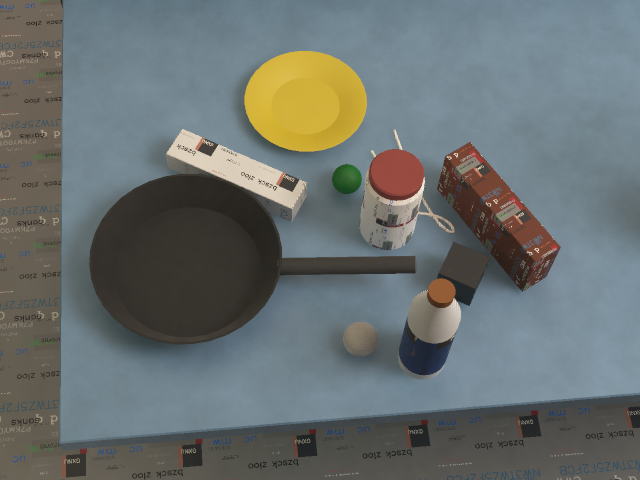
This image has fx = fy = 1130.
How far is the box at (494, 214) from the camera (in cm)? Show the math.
Actual span ≈ 20.1 cm
Edges: (446, 155), (546, 276)
Apparent span = √((546 - 446)² + (276 - 155)²) = 157 px
Distance = focal length × actual span / apparent span = 1130 × 20.1 / 157 = 144.7 cm
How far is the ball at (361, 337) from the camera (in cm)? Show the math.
Actual span ≈ 4.1 cm
Edges: (348, 351), (372, 327)
Apparent span = √((372 - 348)² + (351 - 327)²) = 34 px
Distance = focal length × actual span / apparent span = 1130 × 4.1 / 34 = 136.3 cm
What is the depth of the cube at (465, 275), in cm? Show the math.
Actual span ≈ 4.9 cm
Edges: (443, 265), (479, 281)
Apparent span = √((479 - 443)² + (281 - 265)²) = 39 px
Distance = focal length × actual span / apparent span = 1130 × 4.9 / 39 = 142.0 cm
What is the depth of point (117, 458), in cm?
201.8
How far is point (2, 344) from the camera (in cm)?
211.2
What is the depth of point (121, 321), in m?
1.36
